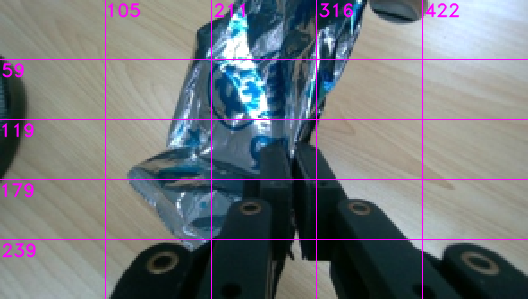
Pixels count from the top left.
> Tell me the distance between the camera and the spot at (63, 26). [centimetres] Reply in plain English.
The camera sees the spot at (63, 26) at a depth of 24.6 centimeters.
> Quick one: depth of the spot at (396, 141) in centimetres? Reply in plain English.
From the viewpoint of this photo, the spot at (396, 141) is 19.0 centimeters away.
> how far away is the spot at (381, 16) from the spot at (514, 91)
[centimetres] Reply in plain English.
The vector from the spot at (514, 91) to the spot at (381, 16) has a length of 11.5 centimeters.
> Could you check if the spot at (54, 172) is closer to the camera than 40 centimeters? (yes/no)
Yes
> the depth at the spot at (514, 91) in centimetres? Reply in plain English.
In camera coordinates, the spot at (514, 91) has a depth of 19.9 centimeters.
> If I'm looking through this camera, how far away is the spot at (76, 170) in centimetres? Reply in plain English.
From where the picture was taken, the spot at (76, 170) is about 19.5 centimeters away.
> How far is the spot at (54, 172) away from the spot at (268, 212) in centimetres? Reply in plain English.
As the crow flies, the spot at (54, 172) to the spot at (268, 212) is 19.7 centimeters.
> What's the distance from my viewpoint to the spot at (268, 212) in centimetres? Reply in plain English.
The camera's distance to the spot at (268, 212) comes out to 7.1 centimeters.
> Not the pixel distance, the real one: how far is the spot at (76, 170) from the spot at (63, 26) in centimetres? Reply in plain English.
The straight-line distance between the spot at (76, 170) and the spot at (63, 26) is 14.6 centimeters.
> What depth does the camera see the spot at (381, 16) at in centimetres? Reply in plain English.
The camera's distance to the spot at (381, 16) comes out to 23.1 centimeters.
